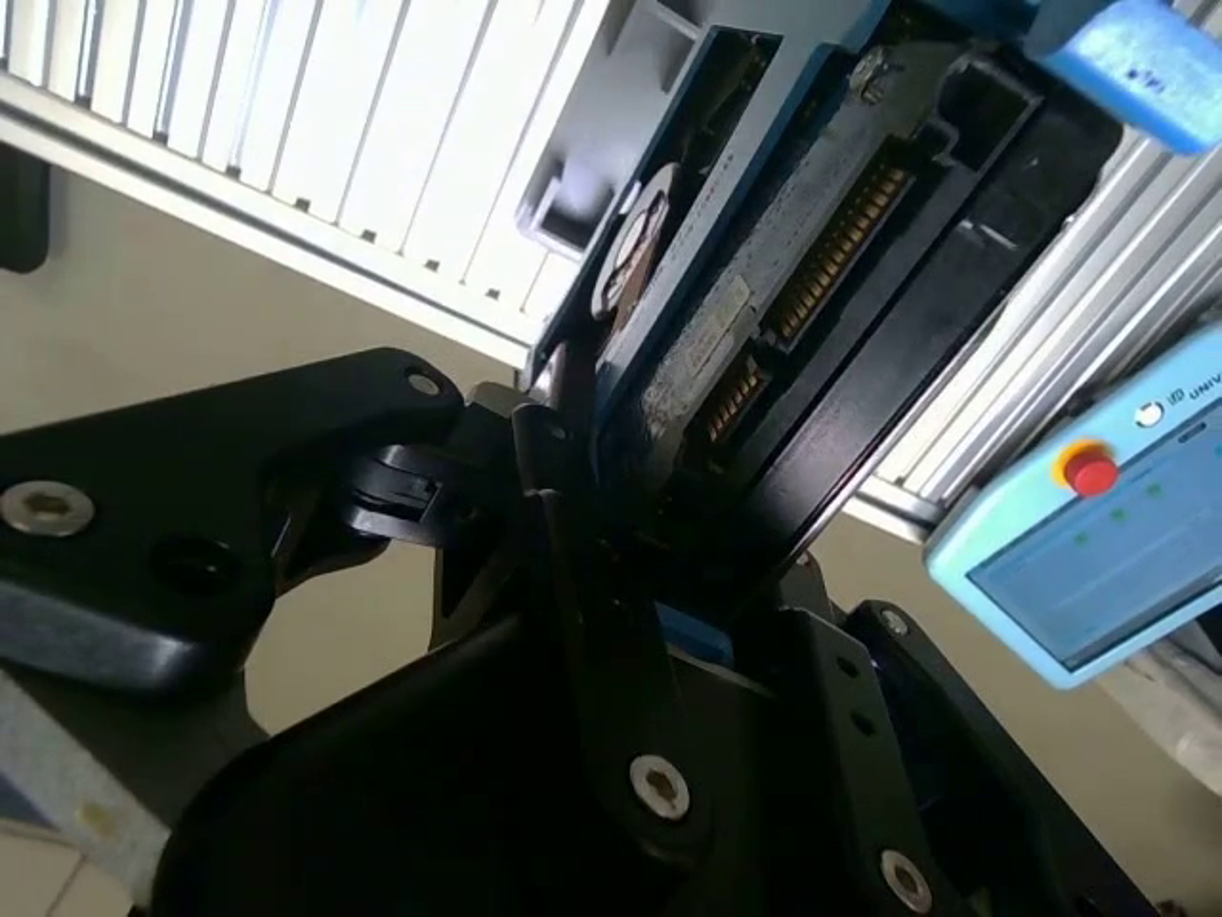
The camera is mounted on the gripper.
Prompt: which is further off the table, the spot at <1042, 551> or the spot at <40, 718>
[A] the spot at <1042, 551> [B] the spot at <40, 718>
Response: B

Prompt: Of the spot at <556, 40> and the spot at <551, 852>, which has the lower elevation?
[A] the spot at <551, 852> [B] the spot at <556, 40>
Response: B

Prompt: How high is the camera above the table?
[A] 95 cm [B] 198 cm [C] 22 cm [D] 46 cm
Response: D

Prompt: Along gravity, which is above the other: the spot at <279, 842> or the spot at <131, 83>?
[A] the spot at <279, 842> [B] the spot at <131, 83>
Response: A

